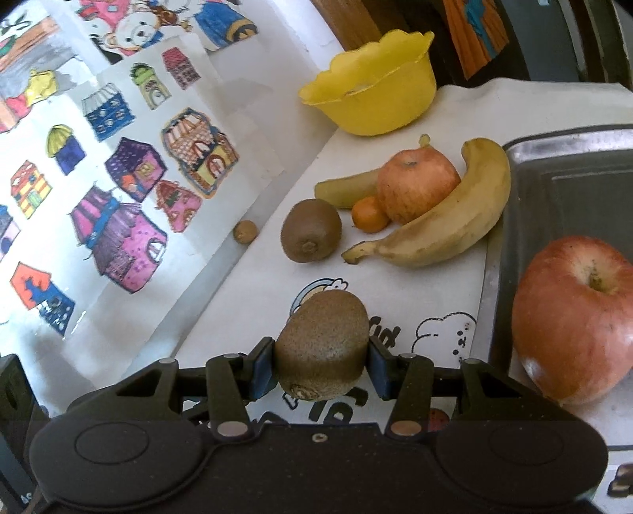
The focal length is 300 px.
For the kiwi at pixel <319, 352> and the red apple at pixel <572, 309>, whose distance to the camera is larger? kiwi
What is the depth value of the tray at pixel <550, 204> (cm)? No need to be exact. 17
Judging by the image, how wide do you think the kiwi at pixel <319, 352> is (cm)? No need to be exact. 4
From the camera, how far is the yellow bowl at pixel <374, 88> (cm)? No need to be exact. 29
